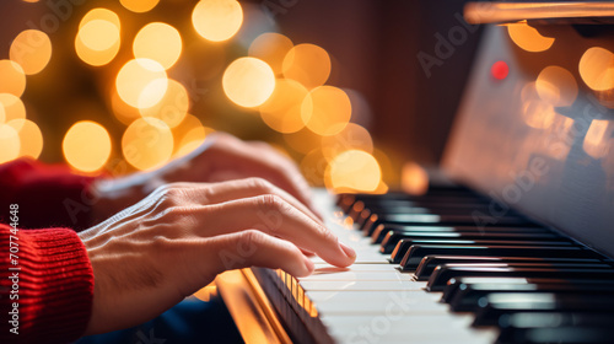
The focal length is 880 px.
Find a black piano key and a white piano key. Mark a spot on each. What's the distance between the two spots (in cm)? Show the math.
Black piano key: pixel (491, 252), depth ≈ 41.0 cm
White piano key: pixel (364, 285), depth ≈ 37.9 cm
Difference across the image ≈ 6.3 cm
Depth difference = 41.0 − 37.9 = 3.1 cm
Total distance = √(difference across the image² + depth difference²) = √(6.3² + 3.1²) = 7.0 cm
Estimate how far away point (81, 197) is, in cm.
57.2
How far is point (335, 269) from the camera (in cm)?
40.2
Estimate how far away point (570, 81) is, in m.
0.46
